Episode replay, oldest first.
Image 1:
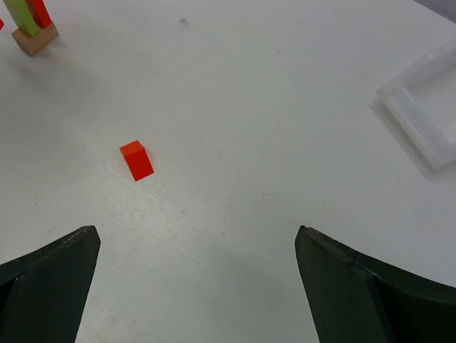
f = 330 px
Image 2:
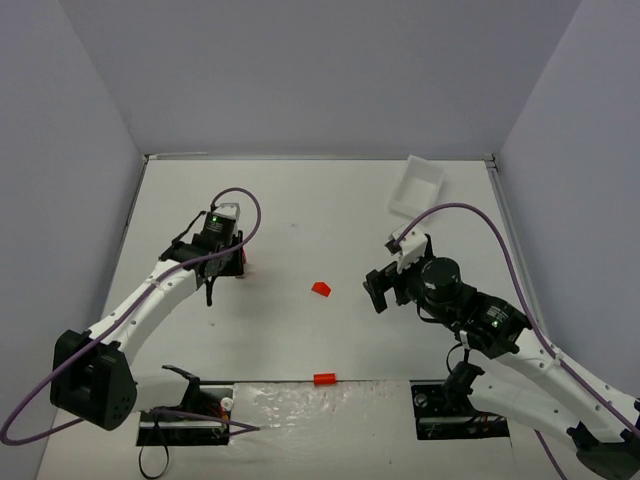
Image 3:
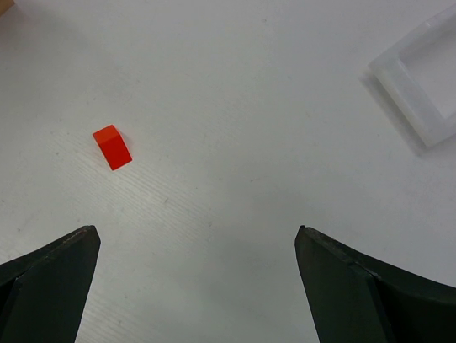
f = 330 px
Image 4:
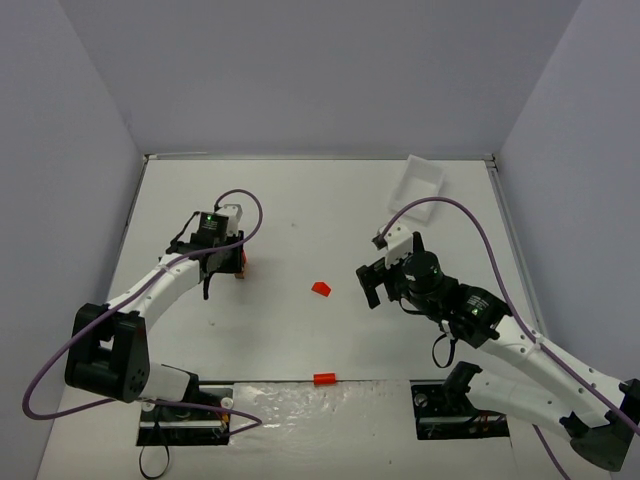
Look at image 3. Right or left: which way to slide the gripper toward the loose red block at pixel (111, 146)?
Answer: To center on the loose red block at pixel (111, 146), the arm must translate left.
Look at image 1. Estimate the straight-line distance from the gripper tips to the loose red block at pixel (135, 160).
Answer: Distance from the fingertips to the loose red block at pixel (135, 160): 25.0 centimeters.
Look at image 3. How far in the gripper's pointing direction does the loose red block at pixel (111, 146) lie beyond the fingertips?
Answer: In the gripper's forward direction, the gap from the tips to the loose red block at pixel (111, 146) measures 17.7 centimeters.
